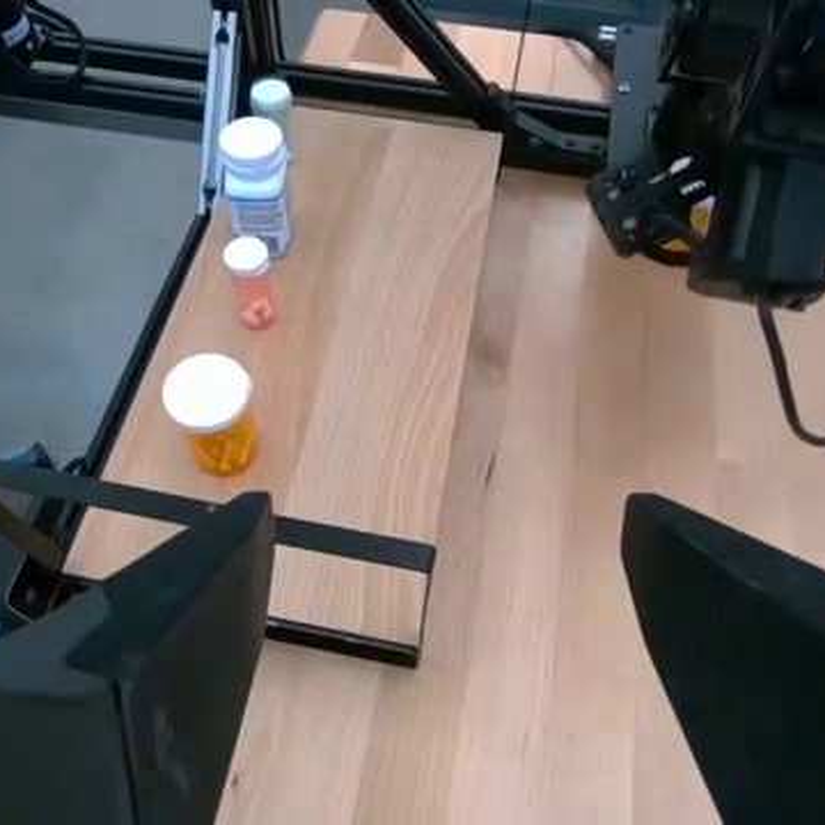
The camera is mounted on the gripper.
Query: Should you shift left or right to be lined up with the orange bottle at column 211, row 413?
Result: Left.
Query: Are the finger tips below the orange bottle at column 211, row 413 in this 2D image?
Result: Yes.
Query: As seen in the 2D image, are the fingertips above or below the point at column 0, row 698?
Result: Above.
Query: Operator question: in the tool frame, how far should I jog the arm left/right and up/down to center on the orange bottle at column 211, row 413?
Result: Left by 0.096 m, down by 0.082 m.
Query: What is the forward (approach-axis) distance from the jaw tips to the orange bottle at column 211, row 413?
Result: Approximately 0.253 m.
